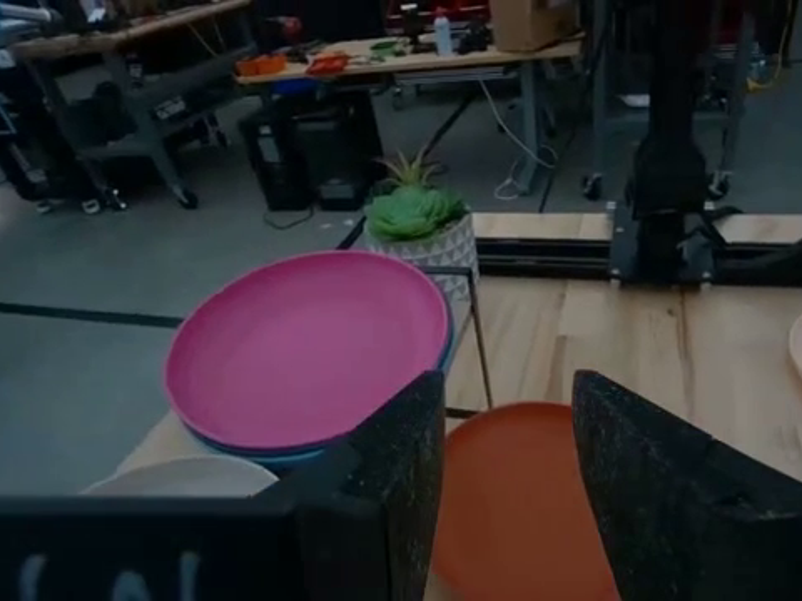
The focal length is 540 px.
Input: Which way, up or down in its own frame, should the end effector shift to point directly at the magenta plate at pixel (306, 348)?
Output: Move down.
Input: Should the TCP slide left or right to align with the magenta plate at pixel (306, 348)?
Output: Confirmed: left.
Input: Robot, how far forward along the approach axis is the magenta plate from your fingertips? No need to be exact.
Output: The magenta plate is 264 mm ahead.
